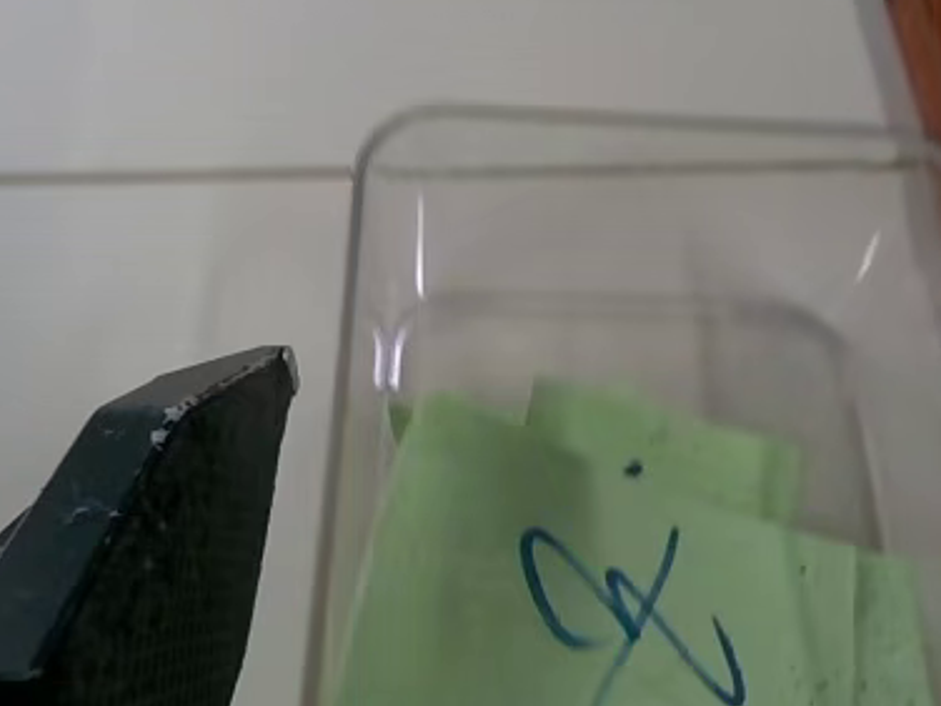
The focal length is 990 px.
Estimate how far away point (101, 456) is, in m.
0.070
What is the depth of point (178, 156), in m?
0.227
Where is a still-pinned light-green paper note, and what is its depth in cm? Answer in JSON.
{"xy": [469, 679], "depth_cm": 13.9}
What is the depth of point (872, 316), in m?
0.212
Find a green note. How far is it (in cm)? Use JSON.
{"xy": [714, 466], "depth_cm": 17.2}
